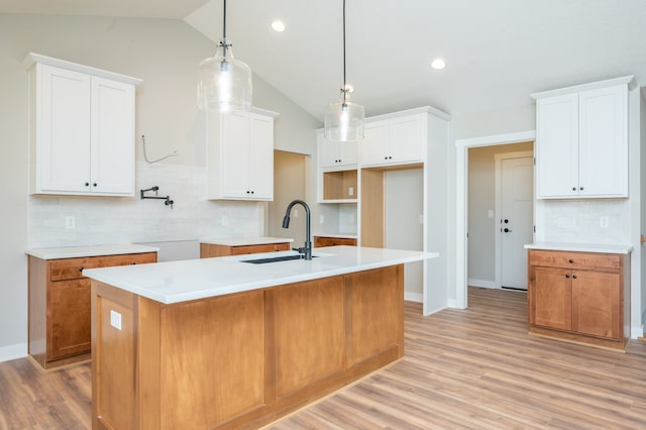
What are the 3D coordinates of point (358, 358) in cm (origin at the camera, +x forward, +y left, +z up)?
(294, -25, -101)

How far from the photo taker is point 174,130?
174 inches

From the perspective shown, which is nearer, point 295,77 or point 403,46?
point 403,46

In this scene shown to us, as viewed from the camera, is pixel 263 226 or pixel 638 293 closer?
pixel 638 293

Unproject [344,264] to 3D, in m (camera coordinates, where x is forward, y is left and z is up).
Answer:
(2.45, -0.13, -0.29)

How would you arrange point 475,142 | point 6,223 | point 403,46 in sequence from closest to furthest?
point 6,223, point 403,46, point 475,142

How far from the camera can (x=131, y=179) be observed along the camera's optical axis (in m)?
3.70

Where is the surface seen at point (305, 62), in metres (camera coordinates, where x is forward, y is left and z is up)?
(4.82, 0.20, 1.77)

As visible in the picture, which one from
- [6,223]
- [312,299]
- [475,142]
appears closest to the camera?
[312,299]

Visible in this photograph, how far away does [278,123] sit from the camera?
549 cm

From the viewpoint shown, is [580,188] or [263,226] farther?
[263,226]

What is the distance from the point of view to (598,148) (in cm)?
382

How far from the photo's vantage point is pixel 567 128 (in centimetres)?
398

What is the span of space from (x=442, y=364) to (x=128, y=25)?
4193 millimetres

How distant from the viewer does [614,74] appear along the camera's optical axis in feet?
12.5

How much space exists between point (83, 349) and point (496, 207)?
5.72m

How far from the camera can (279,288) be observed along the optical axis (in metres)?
2.35

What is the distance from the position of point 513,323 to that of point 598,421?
2144mm

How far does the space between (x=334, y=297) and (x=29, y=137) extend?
2.85 metres

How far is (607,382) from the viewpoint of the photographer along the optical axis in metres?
2.90

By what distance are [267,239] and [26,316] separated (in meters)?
2.30

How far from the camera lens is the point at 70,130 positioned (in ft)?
11.1

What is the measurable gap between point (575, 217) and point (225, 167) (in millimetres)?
3702
